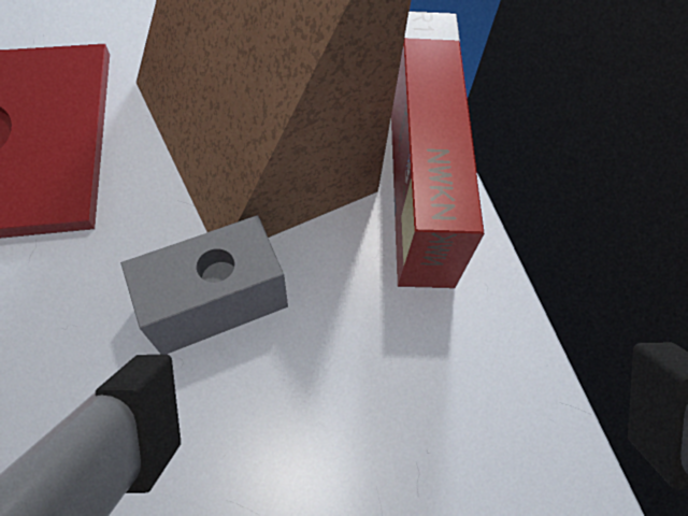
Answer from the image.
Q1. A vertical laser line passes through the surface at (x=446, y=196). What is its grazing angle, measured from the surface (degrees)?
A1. 90

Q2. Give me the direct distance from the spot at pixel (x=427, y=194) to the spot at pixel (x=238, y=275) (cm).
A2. 9.4

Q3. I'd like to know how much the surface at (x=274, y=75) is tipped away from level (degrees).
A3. 62

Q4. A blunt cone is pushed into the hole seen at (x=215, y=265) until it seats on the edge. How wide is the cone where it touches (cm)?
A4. 1.7

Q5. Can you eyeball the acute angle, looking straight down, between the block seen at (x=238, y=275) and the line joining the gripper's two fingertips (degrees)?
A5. 24

